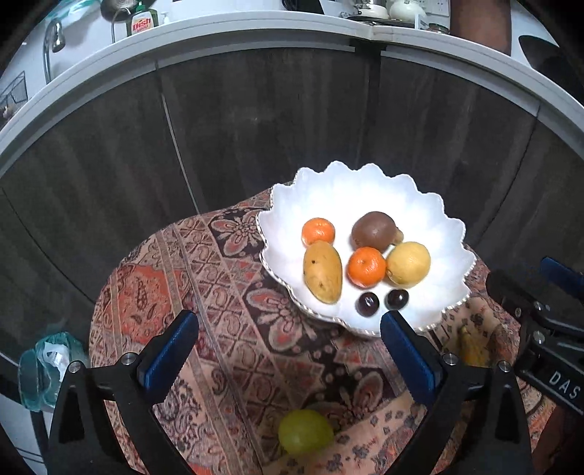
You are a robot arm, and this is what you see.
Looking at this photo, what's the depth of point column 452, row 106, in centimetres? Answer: 25.9 centimeters or so.
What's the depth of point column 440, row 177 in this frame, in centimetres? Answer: Its depth is about 36.3 centimeters.
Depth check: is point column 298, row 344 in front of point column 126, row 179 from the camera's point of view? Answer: yes
